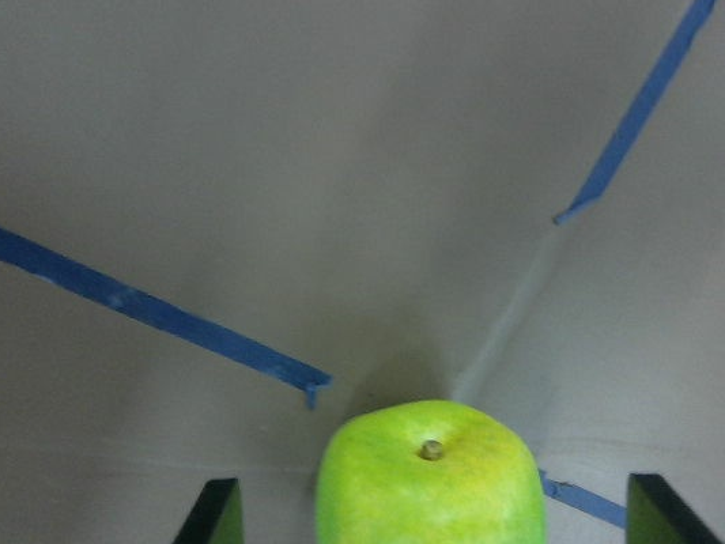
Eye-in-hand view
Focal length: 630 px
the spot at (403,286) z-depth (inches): 9.5
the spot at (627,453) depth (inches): 11.4
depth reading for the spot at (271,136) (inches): 8.5
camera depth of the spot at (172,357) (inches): 9.0
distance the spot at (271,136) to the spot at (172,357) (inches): 3.4
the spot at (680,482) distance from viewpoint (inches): 11.9
